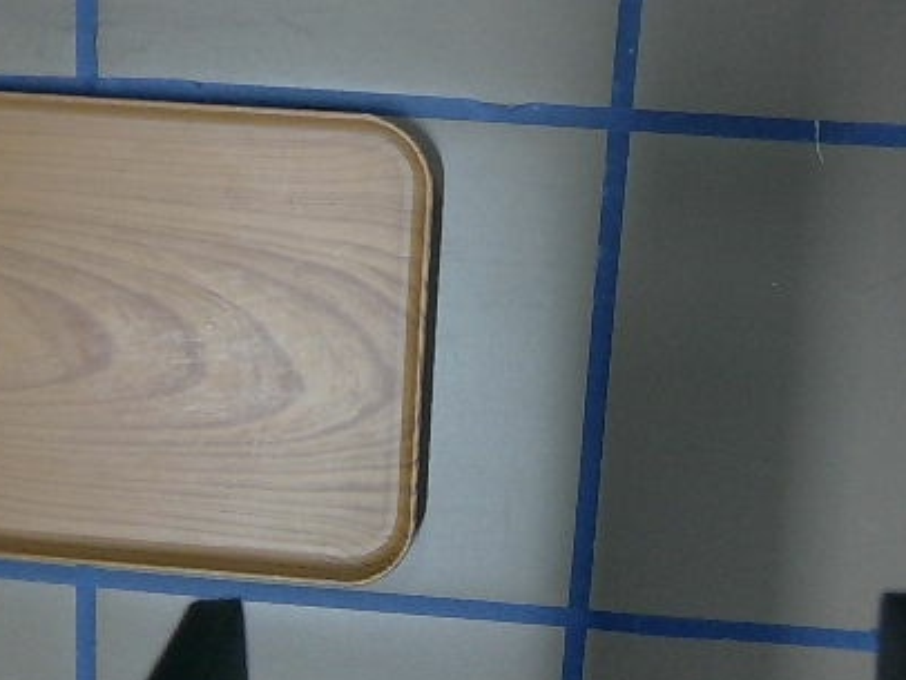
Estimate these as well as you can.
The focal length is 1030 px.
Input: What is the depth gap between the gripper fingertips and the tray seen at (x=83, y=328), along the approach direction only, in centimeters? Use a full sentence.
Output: Projected onto the approach axis, the distance from the fingertips to the tray seen at (x=83, y=328) comes to 33.0 centimeters.
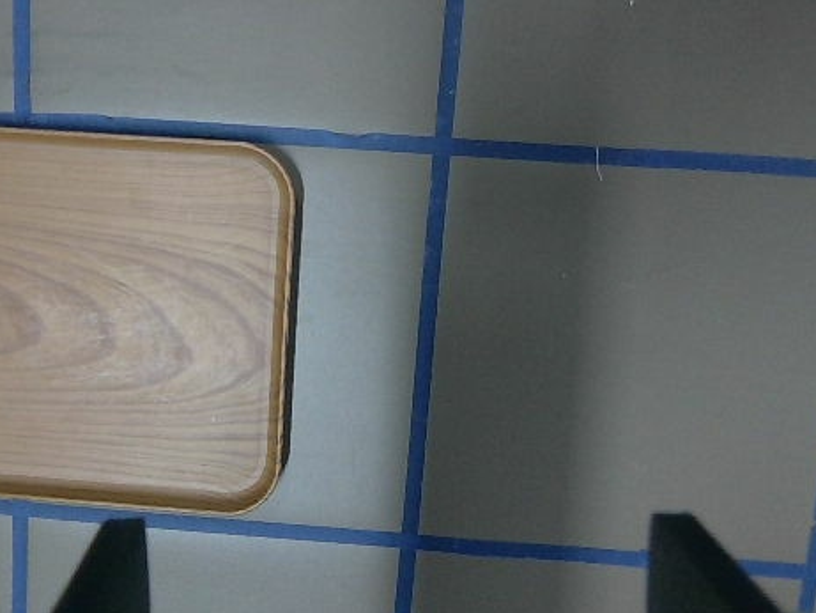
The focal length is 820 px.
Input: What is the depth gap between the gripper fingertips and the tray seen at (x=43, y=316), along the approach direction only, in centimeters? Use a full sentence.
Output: Projected onto the approach axis, the distance from the fingertips to the tray seen at (x=43, y=316) comes to 33.1 centimeters.
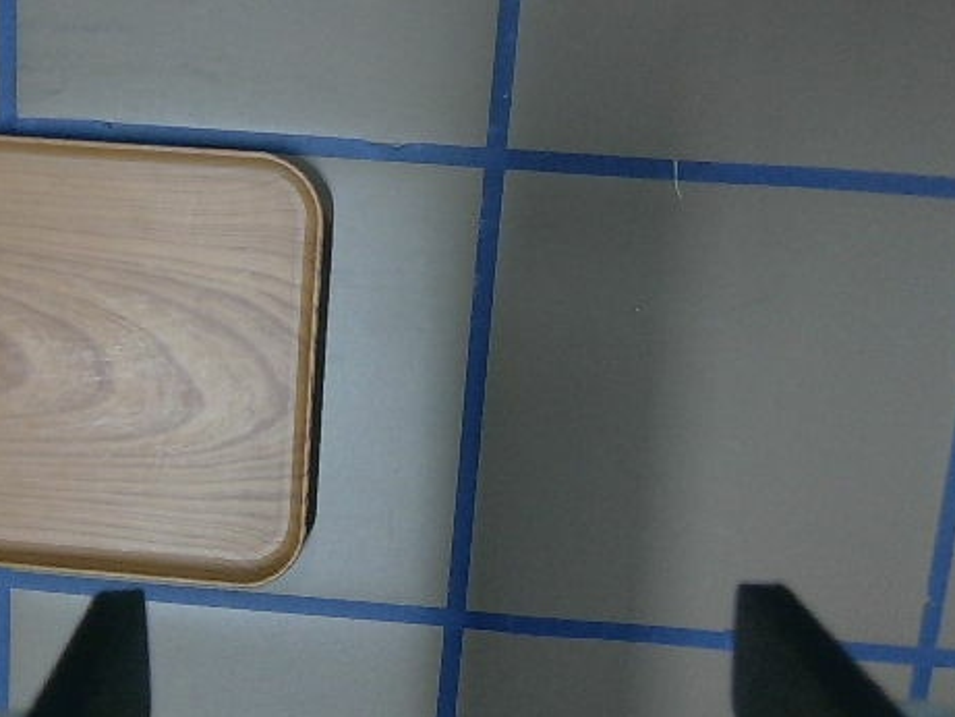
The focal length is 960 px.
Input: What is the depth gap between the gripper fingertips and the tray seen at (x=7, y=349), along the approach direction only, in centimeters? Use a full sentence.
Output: Projected onto the approach axis, the distance from the fingertips to the tray seen at (x=7, y=349) comes to 33.4 centimeters.
